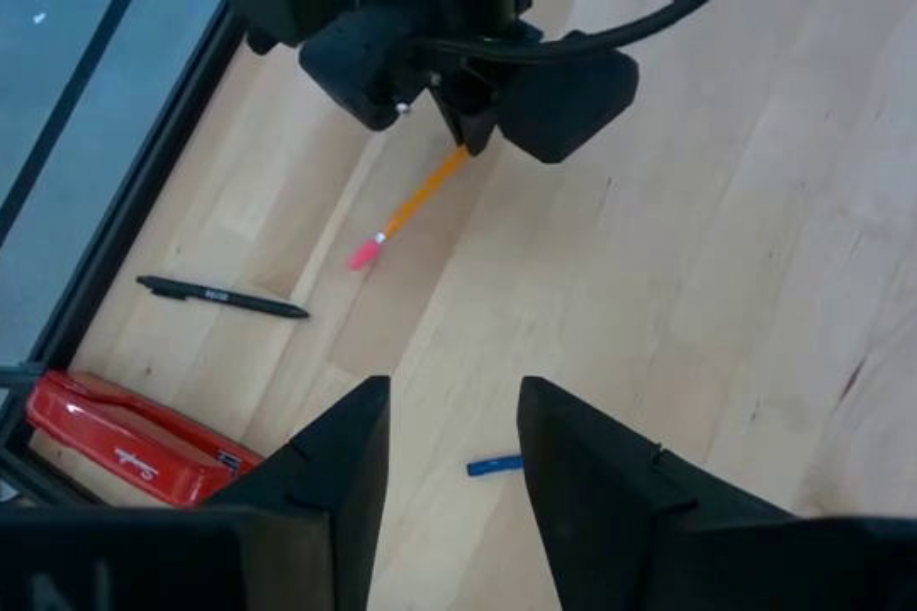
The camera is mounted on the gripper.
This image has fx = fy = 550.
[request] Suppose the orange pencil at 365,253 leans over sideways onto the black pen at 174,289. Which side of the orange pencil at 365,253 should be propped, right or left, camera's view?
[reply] Left.
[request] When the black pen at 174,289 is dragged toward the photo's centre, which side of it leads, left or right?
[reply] Right.
